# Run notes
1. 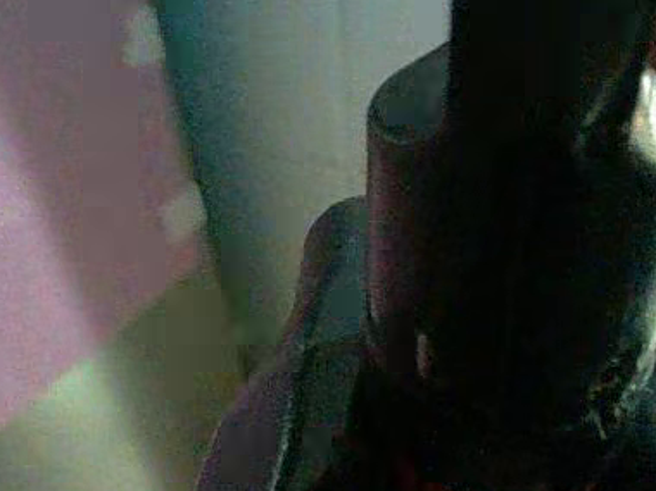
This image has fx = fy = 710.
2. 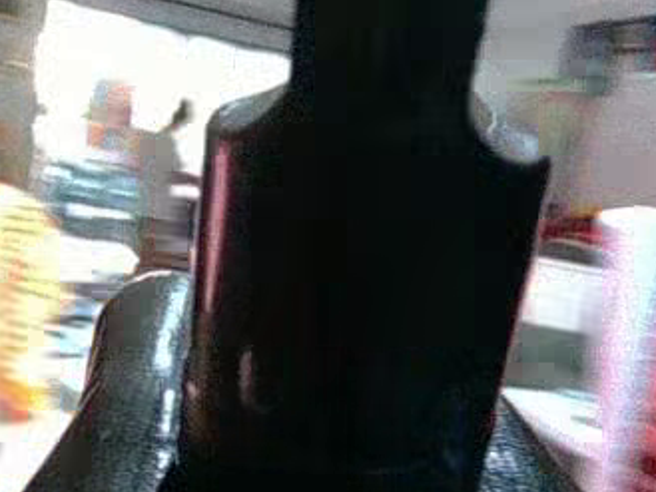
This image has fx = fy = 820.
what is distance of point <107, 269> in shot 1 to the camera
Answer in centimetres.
50.1 cm

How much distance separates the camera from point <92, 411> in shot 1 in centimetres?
52.8 cm

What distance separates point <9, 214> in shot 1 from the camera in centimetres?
42.5 cm

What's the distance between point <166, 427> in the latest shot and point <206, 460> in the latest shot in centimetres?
0.7 cm

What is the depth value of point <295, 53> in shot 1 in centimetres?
54.2 cm

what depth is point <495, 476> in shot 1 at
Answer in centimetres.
6.1 cm

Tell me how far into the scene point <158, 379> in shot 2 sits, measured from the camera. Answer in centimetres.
7.1 cm

